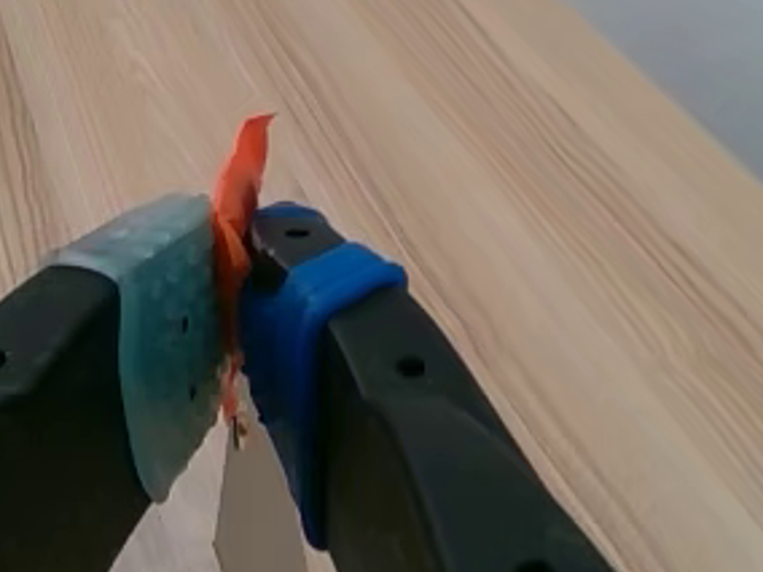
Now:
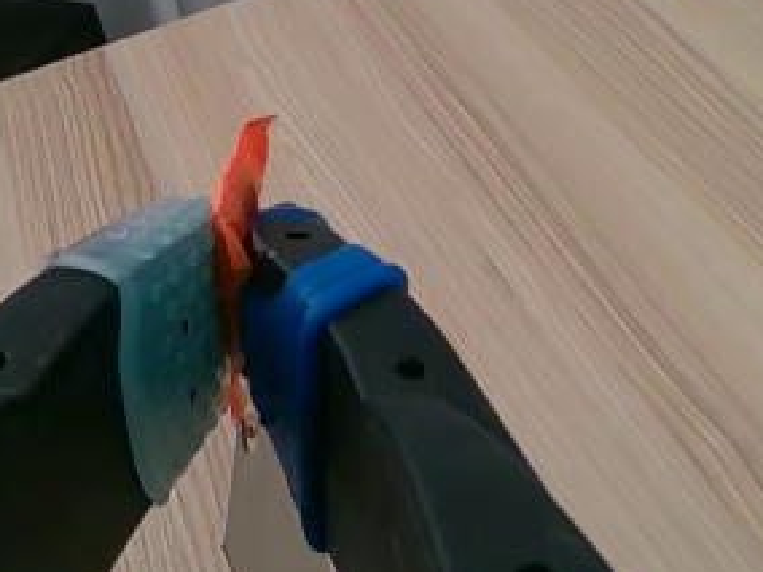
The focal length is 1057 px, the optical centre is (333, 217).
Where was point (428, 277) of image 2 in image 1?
hidden
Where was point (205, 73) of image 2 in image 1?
[81, 25]
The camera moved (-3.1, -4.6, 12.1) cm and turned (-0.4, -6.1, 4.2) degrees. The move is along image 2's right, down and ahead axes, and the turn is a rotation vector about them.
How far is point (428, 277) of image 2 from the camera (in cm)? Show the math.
In image 1: hidden, so can't triangulate
Depth by eye ≈ 52.8 cm
